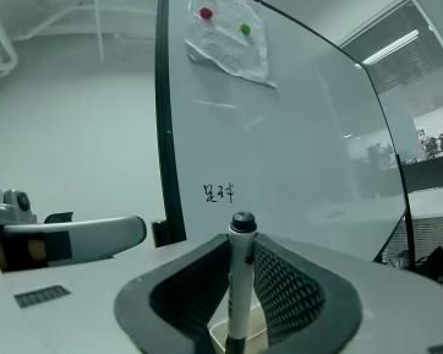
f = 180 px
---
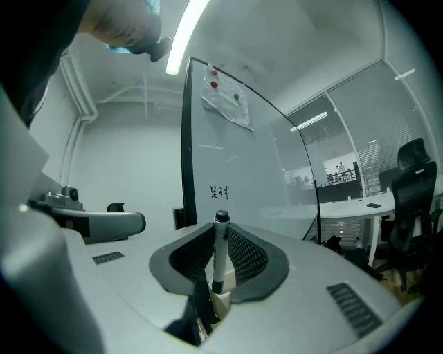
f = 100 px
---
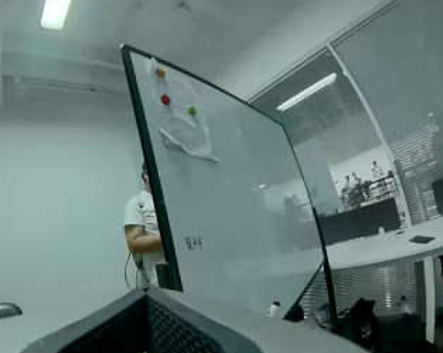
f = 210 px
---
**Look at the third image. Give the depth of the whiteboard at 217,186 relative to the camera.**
Judging by eye, the whiteboard at 217,186 is 0.584 metres from the camera.

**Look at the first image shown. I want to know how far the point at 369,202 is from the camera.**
The point at 369,202 appears at a camera distance of 0.522 metres.

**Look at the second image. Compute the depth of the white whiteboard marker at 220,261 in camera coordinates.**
The distance between the lens and the white whiteboard marker at 220,261 is 0.105 metres.

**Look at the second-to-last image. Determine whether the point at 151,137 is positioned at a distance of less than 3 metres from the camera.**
yes

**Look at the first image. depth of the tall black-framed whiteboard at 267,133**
Relative to the camera, the tall black-framed whiteboard at 267,133 sits at a depth of 0.333 metres.

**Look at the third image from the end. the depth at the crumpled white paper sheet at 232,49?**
In camera coordinates, the crumpled white paper sheet at 232,49 has a depth of 0.323 metres.

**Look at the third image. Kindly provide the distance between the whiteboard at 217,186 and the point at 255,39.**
The direct distance between the whiteboard at 217,186 and the point at 255,39 works out to 2.337 metres.

